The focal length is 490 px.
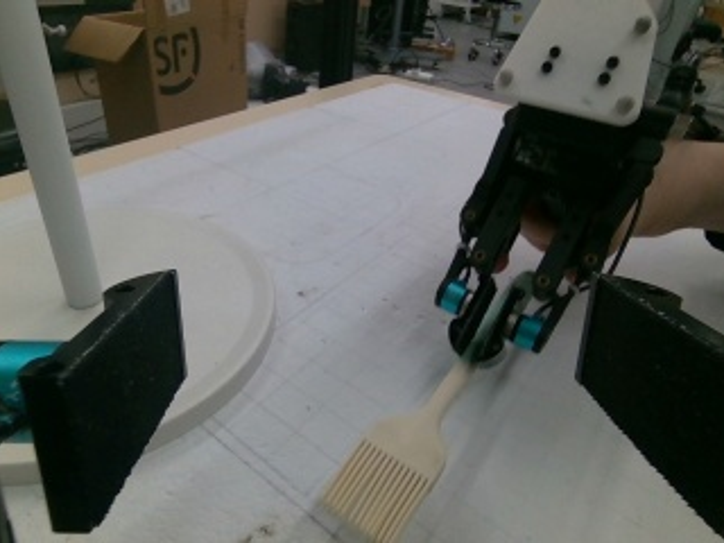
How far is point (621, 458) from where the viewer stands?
0.760ft

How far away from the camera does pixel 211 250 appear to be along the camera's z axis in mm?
317

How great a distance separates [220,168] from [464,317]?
300 millimetres

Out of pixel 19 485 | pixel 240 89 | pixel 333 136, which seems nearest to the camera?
pixel 19 485

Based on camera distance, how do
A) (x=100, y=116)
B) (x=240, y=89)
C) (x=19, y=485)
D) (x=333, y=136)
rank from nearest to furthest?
(x=19, y=485), (x=333, y=136), (x=240, y=89), (x=100, y=116)

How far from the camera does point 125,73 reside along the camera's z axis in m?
1.663

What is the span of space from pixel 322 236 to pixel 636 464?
23.6cm

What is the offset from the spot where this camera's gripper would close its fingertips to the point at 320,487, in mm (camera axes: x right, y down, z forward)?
(-20, 82, 87)

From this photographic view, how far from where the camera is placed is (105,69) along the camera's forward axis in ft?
5.550

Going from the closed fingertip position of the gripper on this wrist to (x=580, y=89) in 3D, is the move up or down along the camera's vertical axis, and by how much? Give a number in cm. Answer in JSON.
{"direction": "up", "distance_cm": 8.0}

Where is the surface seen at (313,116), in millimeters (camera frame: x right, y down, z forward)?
(-60, -188, 595)

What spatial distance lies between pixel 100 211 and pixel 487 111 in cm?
52.8

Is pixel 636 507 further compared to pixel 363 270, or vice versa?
pixel 363 270

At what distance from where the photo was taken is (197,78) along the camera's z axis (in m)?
1.836

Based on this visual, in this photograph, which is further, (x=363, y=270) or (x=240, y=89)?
(x=240, y=89)

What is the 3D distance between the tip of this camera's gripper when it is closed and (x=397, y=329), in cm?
17.7

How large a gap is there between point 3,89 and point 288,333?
1.966 m

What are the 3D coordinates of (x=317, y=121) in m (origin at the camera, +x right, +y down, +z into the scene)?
(-0.053, -0.179, 0.581)

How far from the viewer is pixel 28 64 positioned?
0.191 metres

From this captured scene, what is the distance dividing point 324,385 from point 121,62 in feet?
5.909

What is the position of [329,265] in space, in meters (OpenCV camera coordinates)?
(-0.023, -0.004, 0.335)

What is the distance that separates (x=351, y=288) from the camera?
0.317 m

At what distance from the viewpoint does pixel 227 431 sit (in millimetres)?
218

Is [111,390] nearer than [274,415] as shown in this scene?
Yes

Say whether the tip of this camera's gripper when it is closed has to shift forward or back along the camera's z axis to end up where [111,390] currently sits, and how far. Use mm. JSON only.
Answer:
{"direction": "back", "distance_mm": 42}

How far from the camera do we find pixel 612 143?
22.5cm

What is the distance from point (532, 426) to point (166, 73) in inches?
71.21
